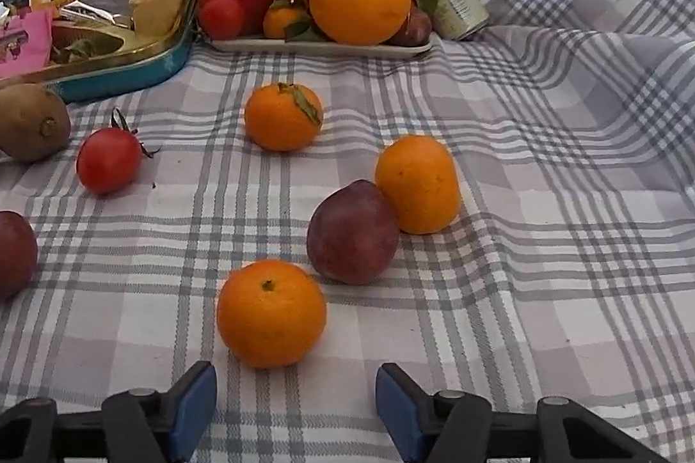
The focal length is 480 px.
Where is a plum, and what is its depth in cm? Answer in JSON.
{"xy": [352, 229], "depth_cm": 18.6}
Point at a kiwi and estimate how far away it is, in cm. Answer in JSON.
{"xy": [25, 117], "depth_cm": 24.0}
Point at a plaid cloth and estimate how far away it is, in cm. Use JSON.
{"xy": [619, 258], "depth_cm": 20.8}
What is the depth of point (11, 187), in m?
0.252
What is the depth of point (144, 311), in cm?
19.4
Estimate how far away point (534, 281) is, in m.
0.201
